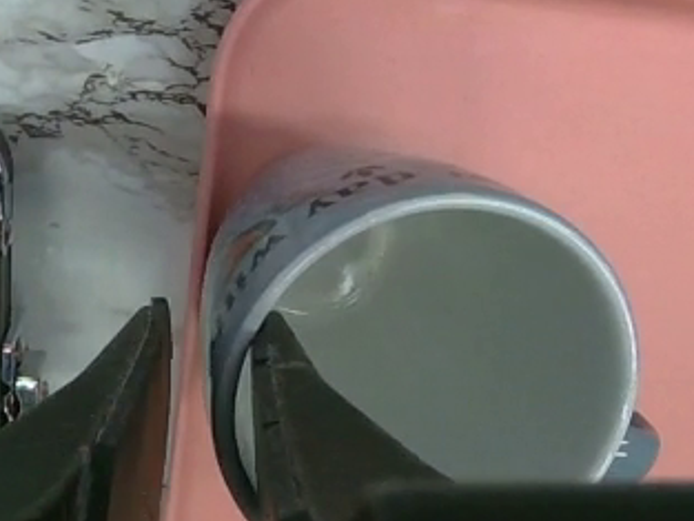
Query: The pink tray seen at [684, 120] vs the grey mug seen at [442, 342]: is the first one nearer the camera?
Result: no
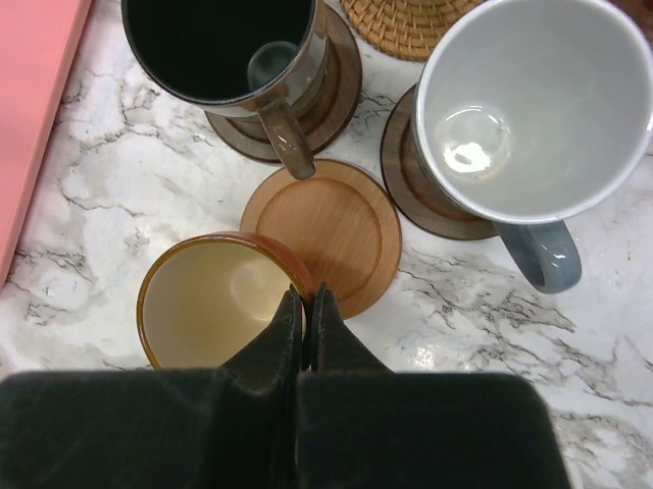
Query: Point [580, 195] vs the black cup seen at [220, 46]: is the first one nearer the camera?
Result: yes
